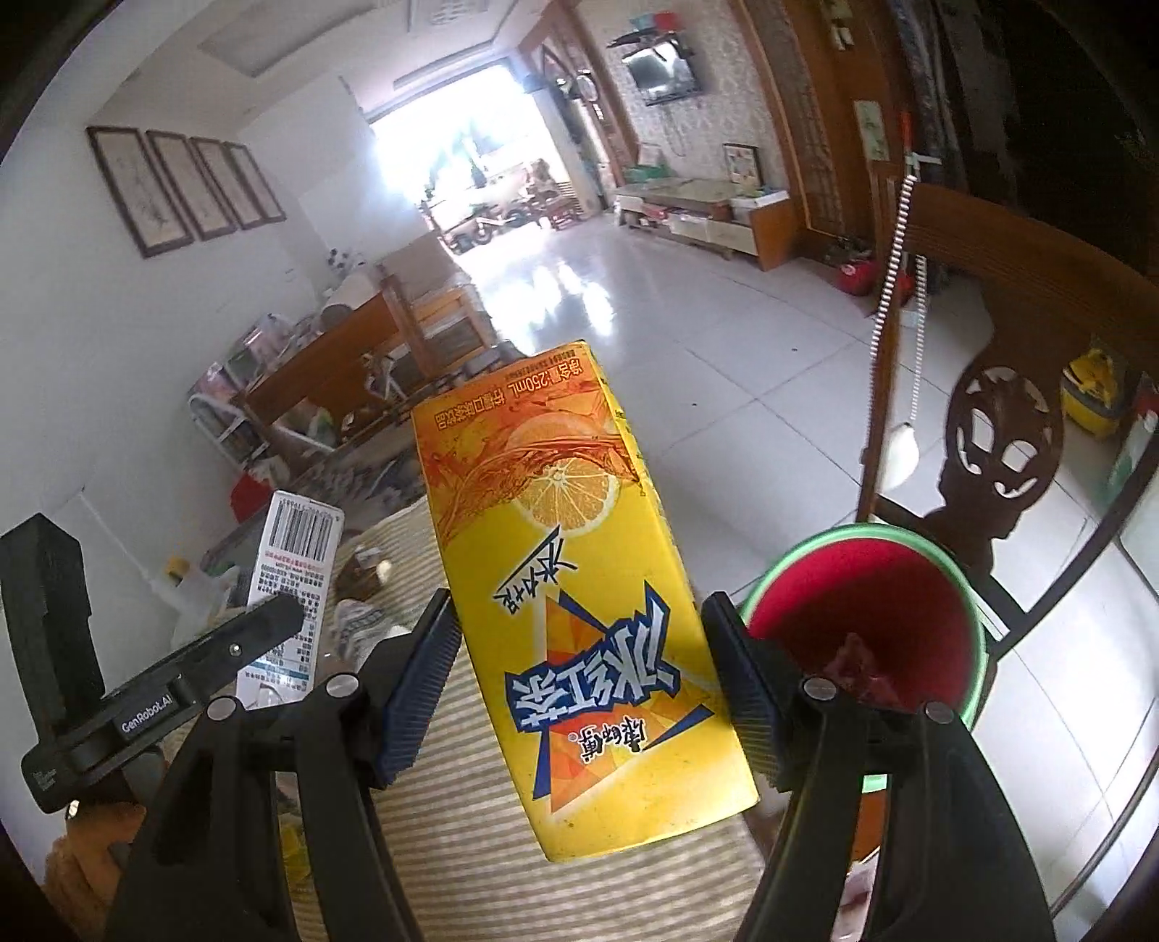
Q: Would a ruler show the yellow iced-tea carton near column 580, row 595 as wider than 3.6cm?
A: yep
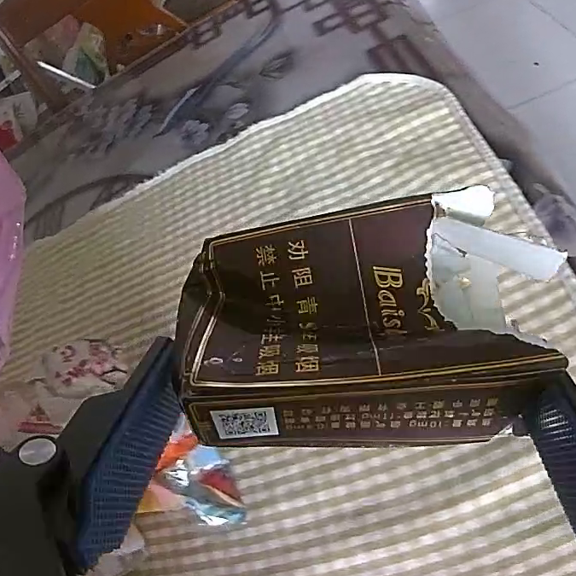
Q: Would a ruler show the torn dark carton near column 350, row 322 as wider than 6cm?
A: nope
